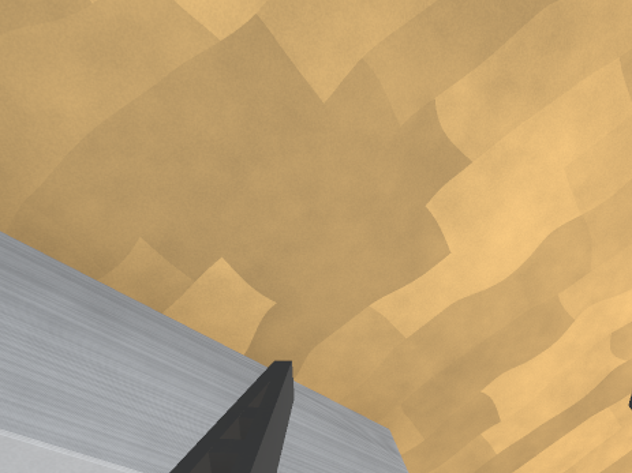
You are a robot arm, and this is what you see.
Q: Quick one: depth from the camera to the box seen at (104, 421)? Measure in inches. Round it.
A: about 5 inches
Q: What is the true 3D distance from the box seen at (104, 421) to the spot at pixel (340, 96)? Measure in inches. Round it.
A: about 5 inches
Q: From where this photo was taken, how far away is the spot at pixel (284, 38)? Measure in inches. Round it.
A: about 6 inches
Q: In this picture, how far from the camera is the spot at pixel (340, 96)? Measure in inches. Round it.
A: about 7 inches
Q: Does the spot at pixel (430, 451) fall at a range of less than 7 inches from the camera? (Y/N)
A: N
